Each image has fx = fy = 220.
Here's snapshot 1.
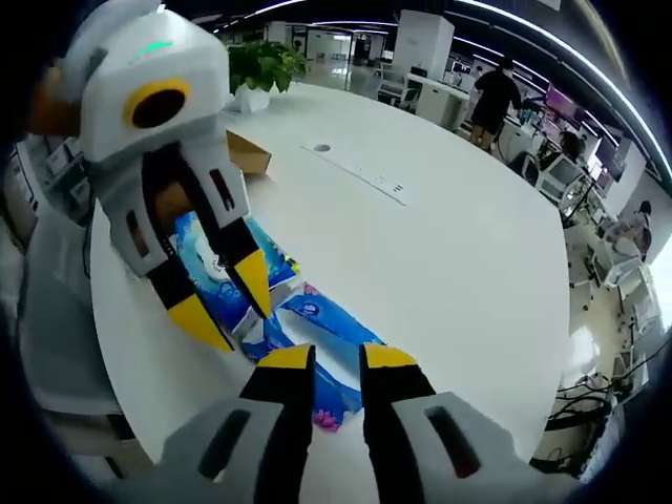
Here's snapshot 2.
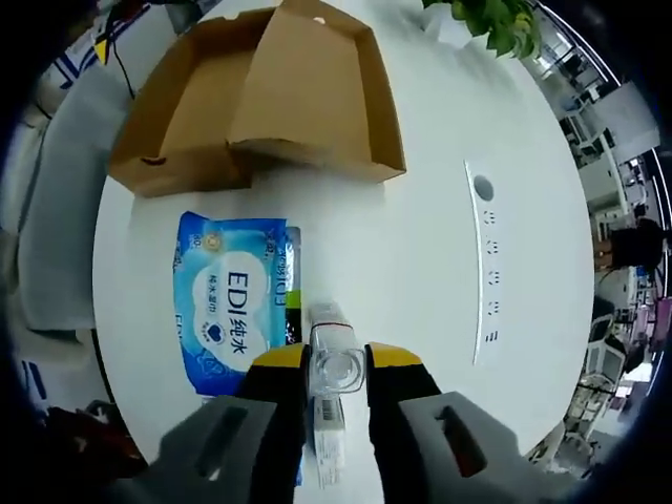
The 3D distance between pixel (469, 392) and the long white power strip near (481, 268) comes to 181 millimetres.
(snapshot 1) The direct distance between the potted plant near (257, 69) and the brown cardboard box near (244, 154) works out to 488 millimetres.
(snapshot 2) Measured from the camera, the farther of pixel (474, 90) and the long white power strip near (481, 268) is pixel (474, 90).
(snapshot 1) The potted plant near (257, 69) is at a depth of 512 millimetres.
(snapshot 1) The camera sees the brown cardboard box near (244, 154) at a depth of 320 millimetres.
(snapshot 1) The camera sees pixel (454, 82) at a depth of 3418 millimetres.
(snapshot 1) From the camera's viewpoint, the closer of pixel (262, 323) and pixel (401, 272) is pixel (262, 323).
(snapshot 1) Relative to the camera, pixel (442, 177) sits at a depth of 472 millimetres.
